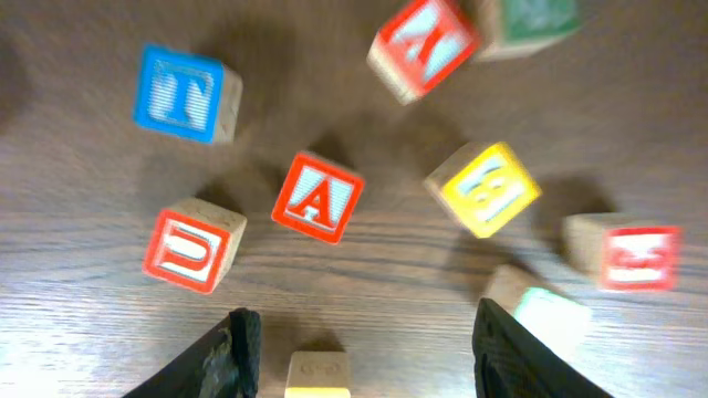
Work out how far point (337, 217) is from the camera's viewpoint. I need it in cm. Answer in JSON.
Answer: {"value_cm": 15.0}
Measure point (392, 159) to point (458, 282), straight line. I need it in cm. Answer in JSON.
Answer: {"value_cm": 7.4}
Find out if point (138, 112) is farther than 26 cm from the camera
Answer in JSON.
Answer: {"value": false}
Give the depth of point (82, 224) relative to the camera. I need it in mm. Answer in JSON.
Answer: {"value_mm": 175}
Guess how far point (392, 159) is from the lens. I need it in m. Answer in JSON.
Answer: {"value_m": 0.177}
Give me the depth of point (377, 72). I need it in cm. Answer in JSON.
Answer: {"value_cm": 17.0}
